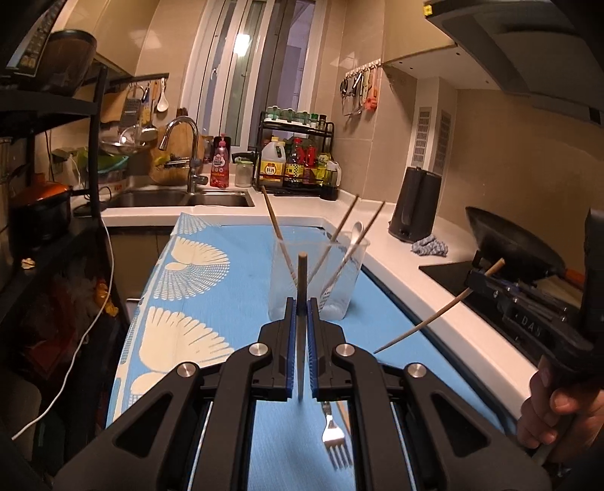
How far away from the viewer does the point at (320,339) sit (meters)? 0.085 m.
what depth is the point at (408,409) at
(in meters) 0.053 m.
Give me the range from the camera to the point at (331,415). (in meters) 0.225 m.
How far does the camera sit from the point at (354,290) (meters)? 0.501 m.
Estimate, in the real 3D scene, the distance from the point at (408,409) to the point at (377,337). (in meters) 0.350 m.
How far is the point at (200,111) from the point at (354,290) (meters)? 1.299 m.
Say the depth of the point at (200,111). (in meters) 1.108 m.
